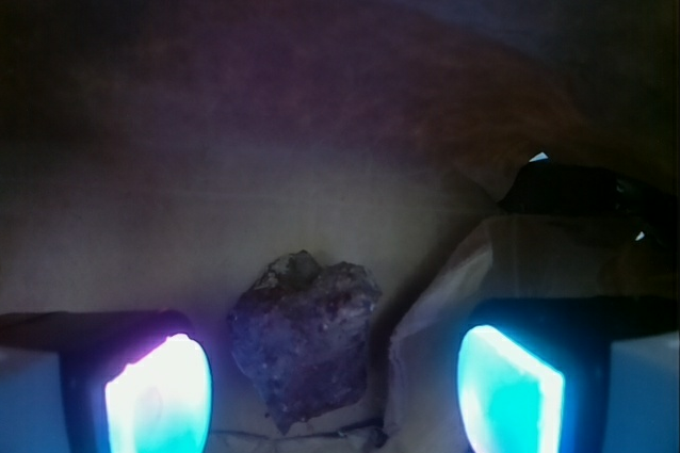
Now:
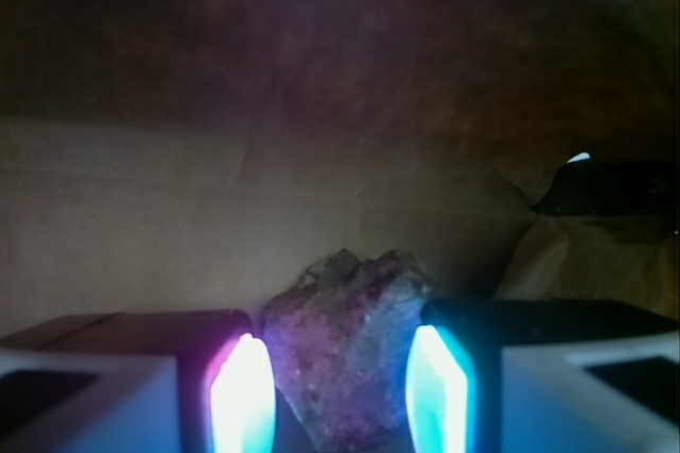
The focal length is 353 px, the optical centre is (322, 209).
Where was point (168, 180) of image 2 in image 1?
[141, 188]
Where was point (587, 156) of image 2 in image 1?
[546, 156]
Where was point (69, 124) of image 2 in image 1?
[56, 144]
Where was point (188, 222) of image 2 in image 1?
[158, 223]
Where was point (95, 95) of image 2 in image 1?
[72, 120]
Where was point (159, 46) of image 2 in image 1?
[117, 79]
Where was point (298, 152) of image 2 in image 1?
[255, 159]
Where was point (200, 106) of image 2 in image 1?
[162, 124]
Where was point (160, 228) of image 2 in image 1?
[135, 229]
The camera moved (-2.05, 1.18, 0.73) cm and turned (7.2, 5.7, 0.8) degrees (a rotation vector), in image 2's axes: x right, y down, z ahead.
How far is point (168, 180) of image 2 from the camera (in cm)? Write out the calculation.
Match in image 1: (141, 188)
Lens distortion: small
Corrected for the turn = (141, 188) rotated by (-7.2, -5.7, -0.8) degrees = (94, 235)
Shift in x = 94 − 168 = -74 px
Pixels from centre = 94 − 322 = -228 px
Depth = (focal length × move right − pixels from centre × move ahead) / shift = (353 × (-2.05) − (-228) × 0.73) / (-74) = (-723.65 − (-166.44)) / (-74) = -557.21 / (-74) = 7.5 cm
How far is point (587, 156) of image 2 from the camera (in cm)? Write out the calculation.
Match in image 1: (546, 156)
Lens distortion: too large to triangulate
Depth by eye ≈ 9.2 cm
